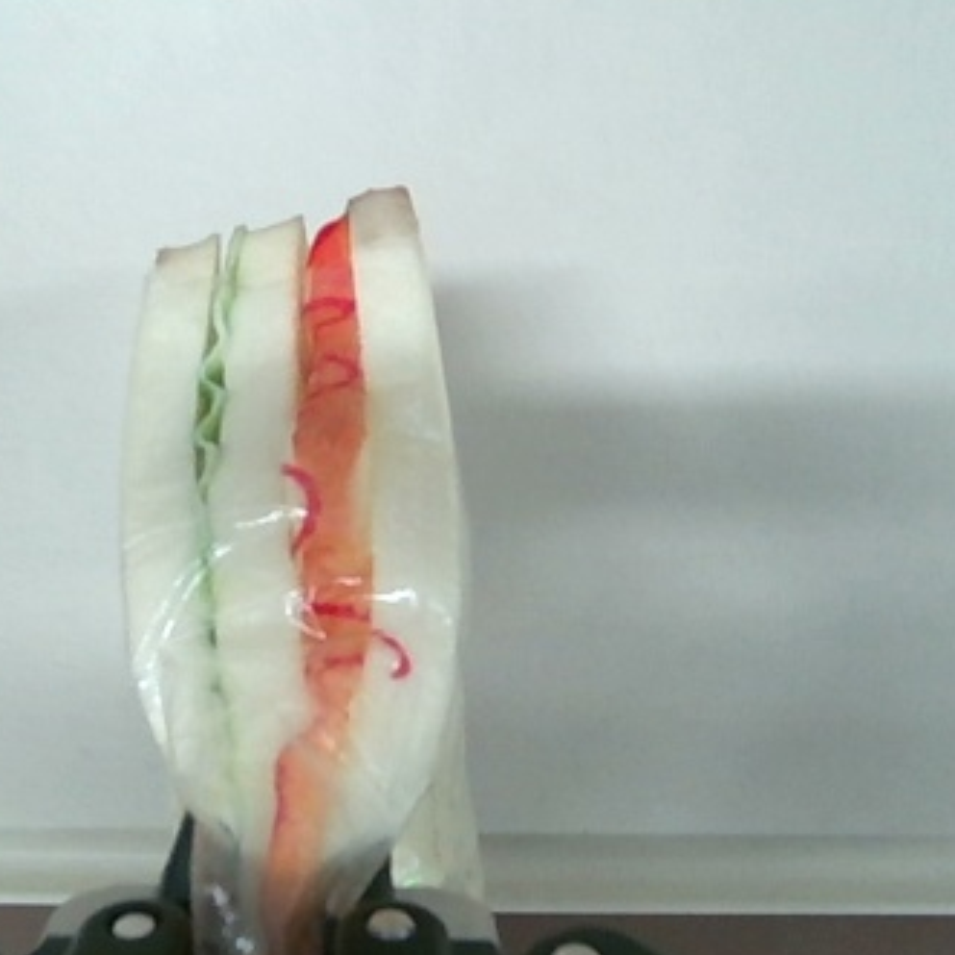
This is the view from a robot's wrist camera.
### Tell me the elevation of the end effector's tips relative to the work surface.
I'd estimate 14.0 cm.

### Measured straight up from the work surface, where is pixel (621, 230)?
It's 0.0 cm up.

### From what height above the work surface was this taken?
The camera is at 28.4 cm.

